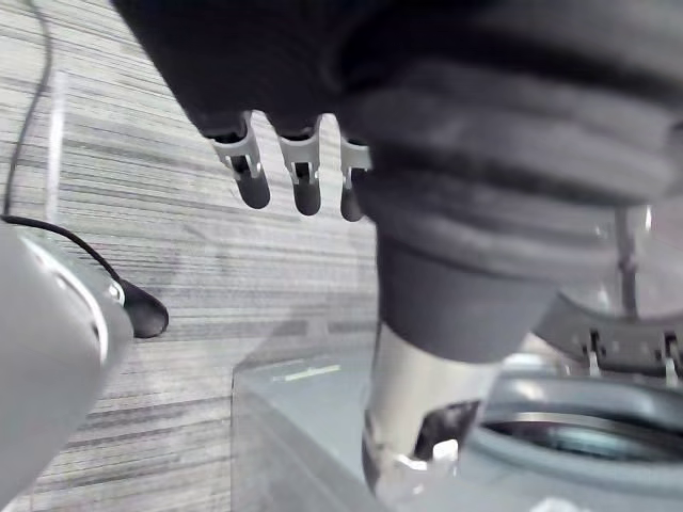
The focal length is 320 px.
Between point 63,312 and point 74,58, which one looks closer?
point 63,312

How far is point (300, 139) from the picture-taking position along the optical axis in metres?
0.124

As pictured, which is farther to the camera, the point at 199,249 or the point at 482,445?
the point at 199,249

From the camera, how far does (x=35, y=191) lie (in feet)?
1.537

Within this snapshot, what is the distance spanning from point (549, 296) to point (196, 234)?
1.924 ft

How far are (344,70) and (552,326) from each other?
55.0cm

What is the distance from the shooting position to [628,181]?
0.201 feet

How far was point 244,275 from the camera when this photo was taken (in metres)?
0.600

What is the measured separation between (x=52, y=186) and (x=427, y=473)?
62.8 centimetres

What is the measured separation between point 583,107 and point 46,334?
25.5 cm

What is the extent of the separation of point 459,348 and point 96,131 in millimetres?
653

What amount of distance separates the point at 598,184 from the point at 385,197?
1.59 inches

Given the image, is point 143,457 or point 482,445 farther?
point 143,457

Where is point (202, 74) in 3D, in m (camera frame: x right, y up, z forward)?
(-0.030, 0.039, 0.065)

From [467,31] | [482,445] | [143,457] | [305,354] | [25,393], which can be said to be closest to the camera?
[467,31]

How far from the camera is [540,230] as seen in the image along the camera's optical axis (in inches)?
2.69

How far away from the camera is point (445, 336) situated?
8.7 cm

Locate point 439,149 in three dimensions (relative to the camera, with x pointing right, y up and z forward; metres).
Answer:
(0.015, 0.019, 0.053)

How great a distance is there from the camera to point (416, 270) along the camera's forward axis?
8.1 cm

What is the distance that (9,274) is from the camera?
0.551ft

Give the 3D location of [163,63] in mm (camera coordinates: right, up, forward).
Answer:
(-38, 41, 65)

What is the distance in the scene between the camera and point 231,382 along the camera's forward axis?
0.565 m

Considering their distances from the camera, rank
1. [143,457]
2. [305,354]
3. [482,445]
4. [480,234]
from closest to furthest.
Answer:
[480,234] → [482,445] → [143,457] → [305,354]
